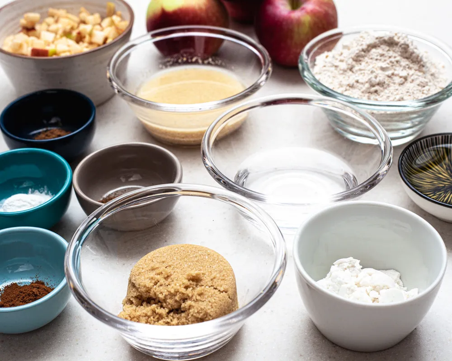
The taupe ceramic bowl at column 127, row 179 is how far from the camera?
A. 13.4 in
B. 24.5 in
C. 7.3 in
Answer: B. 24.5 in
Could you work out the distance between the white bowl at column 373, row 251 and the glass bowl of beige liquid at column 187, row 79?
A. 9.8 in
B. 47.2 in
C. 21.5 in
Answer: A. 9.8 in
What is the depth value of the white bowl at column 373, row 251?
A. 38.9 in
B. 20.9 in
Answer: B. 20.9 in
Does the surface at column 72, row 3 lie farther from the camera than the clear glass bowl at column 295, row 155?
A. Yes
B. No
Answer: A. Yes
